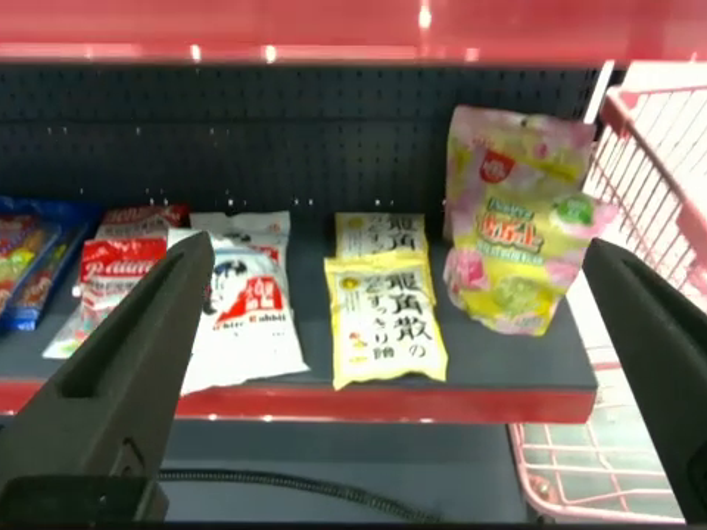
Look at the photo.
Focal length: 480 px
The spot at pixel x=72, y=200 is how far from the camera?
Around 60.9 centimeters.

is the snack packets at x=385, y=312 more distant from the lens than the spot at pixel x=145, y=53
yes

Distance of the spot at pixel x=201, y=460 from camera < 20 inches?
no

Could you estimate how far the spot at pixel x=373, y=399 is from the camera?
44.7 centimeters from the camera.

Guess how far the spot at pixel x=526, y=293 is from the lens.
That's 46.4 centimeters.

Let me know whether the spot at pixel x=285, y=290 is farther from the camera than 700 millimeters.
no

